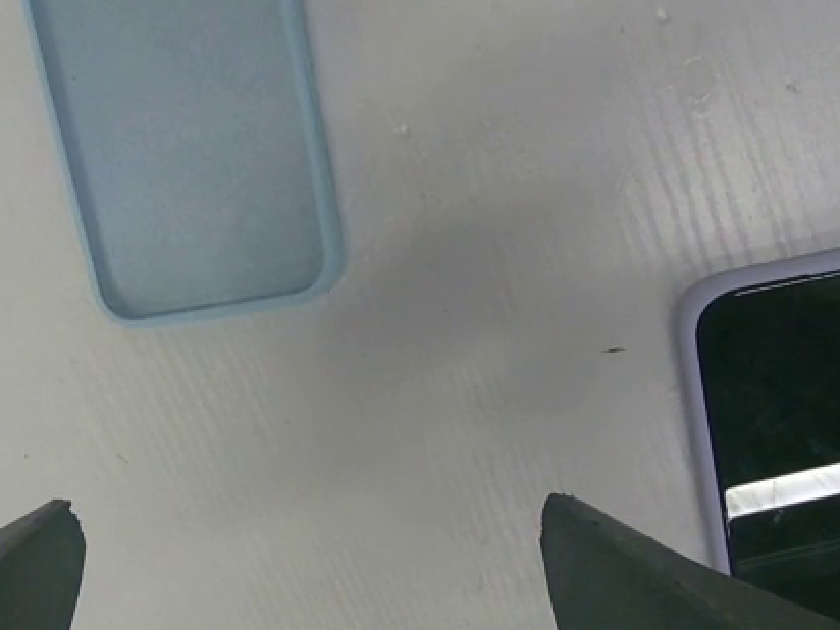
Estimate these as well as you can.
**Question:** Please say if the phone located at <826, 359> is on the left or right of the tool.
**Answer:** right

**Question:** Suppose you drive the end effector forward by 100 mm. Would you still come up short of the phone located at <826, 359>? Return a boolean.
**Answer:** False

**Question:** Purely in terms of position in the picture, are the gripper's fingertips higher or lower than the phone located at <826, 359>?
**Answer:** Lower

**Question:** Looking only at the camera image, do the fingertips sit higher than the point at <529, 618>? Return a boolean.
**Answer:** True

